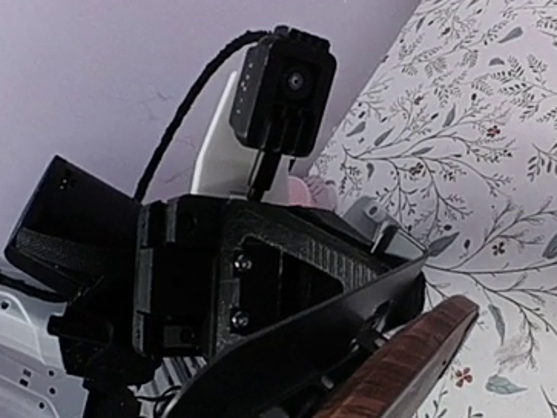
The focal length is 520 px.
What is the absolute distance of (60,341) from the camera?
300 mm

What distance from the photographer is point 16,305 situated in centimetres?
30.3

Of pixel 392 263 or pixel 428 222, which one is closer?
pixel 392 263

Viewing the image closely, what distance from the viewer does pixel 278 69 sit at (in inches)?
8.38

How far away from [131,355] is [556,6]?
1.677ft

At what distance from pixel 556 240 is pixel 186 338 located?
0.905 ft

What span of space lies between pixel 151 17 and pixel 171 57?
0.060 m

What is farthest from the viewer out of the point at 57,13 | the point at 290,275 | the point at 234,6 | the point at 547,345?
the point at 234,6

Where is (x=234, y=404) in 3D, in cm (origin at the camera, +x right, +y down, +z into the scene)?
(-0.9, 4.1, 10.5)

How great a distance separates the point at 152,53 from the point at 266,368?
0.606 m

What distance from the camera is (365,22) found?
758mm

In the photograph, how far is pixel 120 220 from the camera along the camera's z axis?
0.855ft

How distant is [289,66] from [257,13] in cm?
52.0

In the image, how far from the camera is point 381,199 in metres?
0.532

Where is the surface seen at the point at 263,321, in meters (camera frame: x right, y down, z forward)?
(-0.006, 0.042, 0.193)

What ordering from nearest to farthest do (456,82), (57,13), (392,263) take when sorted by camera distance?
(392,263) < (456,82) < (57,13)

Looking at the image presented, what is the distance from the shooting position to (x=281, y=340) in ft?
0.364

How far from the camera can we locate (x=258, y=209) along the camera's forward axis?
0.193 metres

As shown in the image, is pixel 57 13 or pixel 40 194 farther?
pixel 57 13

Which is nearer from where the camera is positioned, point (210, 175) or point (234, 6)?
point (210, 175)

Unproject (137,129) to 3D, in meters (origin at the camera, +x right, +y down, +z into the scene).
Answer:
(-0.182, -0.104, 0.657)

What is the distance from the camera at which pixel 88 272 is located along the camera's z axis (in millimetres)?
251

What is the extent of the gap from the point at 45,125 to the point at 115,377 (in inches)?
16.16
